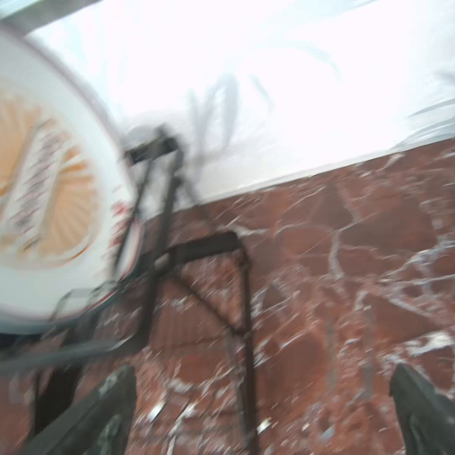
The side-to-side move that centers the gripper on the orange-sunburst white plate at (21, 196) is 0.182m left.
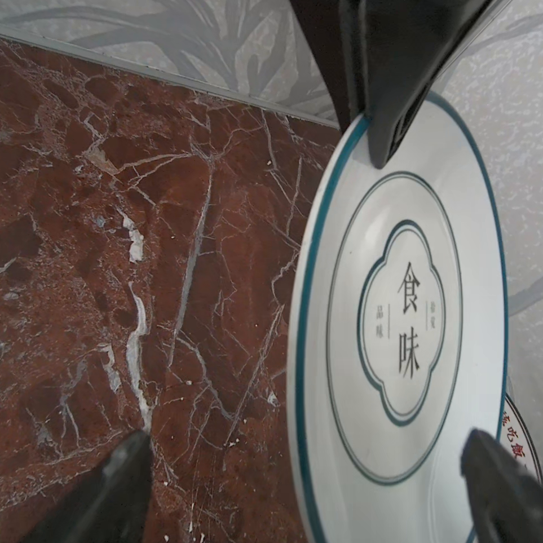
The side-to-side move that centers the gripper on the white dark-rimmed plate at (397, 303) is 0.046m right.
